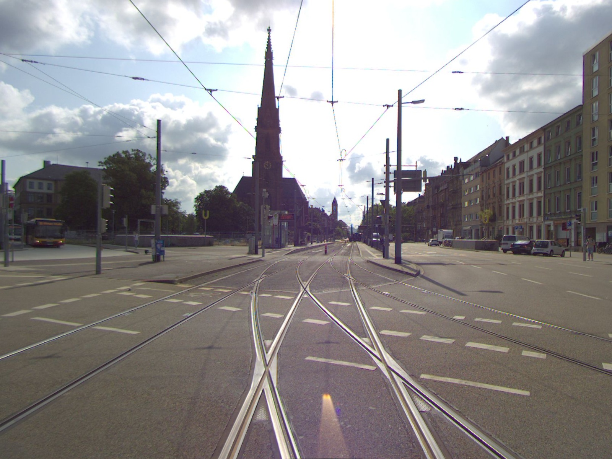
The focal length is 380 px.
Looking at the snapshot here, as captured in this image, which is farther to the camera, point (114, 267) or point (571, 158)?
point (571, 158)

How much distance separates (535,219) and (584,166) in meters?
13.4

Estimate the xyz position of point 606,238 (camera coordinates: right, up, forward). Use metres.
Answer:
(32.71, -0.95, 38.83)

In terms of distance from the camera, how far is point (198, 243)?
48720 mm

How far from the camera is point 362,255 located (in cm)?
3050

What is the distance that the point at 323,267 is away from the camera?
18086mm

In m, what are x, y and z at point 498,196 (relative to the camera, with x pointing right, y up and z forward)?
(36.07, 5.86, 68.15)

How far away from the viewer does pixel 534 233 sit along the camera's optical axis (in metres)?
54.9

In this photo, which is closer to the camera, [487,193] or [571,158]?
[571,158]

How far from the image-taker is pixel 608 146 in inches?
1532

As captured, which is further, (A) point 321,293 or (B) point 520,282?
(B) point 520,282

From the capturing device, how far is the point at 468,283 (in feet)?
38.8

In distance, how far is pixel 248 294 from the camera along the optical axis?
960 cm

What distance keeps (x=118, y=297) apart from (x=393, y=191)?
70.5 ft

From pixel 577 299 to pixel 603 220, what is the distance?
40494 mm

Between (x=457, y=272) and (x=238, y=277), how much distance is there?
8.73 m

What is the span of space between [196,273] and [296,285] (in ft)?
15.6

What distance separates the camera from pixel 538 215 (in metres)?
53.7

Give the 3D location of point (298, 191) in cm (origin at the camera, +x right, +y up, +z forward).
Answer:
(-89, 499, 5144)

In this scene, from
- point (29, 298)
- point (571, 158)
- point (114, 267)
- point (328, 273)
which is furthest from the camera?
point (571, 158)

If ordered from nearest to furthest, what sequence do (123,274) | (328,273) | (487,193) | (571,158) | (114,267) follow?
(123,274) < (328,273) < (114,267) < (571,158) < (487,193)

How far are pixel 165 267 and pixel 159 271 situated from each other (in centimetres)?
253

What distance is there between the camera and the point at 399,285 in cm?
1155
